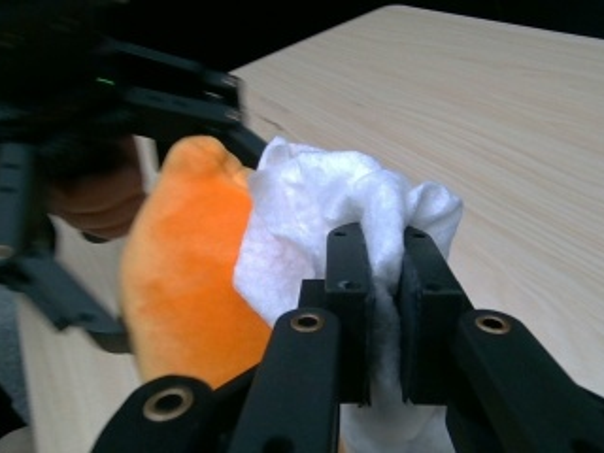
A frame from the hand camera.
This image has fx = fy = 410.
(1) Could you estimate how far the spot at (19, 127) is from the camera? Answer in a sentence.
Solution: Measured from the camera, the spot at (19, 127) is 15.8cm away.
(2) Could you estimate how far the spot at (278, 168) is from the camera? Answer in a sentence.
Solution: Measured from the camera, the spot at (278, 168) is 12.4cm away.
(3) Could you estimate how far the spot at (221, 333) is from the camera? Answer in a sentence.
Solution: Measured from the camera, the spot at (221, 333) is 10.9cm away.
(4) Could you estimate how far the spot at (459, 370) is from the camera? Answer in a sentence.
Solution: Measured from the camera, the spot at (459, 370) is 6.9cm away.
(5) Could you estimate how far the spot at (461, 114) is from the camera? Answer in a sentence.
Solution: Measured from the camera, the spot at (461, 114) is 36.8cm away.
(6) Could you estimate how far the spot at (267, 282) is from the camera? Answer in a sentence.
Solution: Measured from the camera, the spot at (267, 282) is 10.1cm away.
